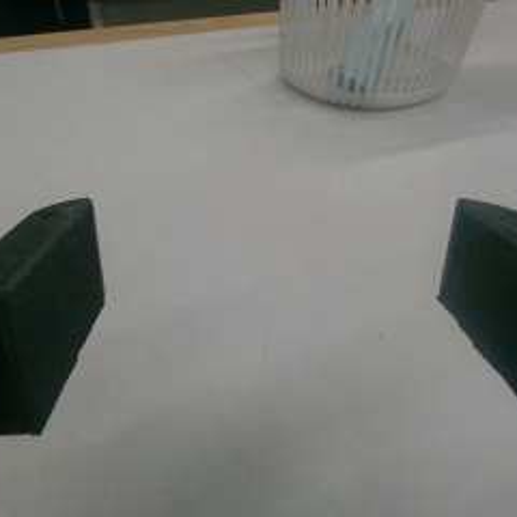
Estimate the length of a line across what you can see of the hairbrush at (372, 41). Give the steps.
Actual size ≈ 2.5 cm
Edges: (351, 30), (389, 50)
Size in the image = √((389 - 351)² + (50 - 30)²) = 43 px
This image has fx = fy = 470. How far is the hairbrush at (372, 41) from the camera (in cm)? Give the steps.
Distance = focal length × actual size / size in the image = 470 × 2.5 / 43 = 27.3 cm
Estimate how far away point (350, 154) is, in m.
0.26
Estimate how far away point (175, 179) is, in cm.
23.1
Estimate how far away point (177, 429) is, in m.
0.14
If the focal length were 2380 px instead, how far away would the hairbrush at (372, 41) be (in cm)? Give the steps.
Distance = focal length × actual size / size in the image = 2380 × 2.5 / 43 = 138.4 cm
